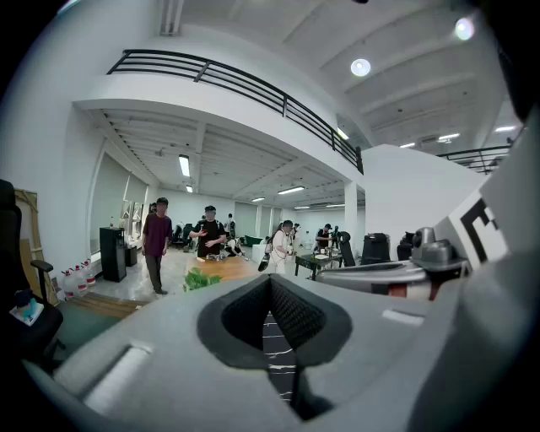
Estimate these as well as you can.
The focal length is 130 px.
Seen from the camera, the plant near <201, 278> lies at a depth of 39.0 cm.
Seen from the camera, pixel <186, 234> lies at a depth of 490.8 cm.
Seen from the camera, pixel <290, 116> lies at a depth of 214.9 cm.
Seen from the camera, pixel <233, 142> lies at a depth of 218.3 cm.
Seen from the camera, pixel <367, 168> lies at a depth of 344.4 cm.
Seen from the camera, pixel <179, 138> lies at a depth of 194.7 cm.
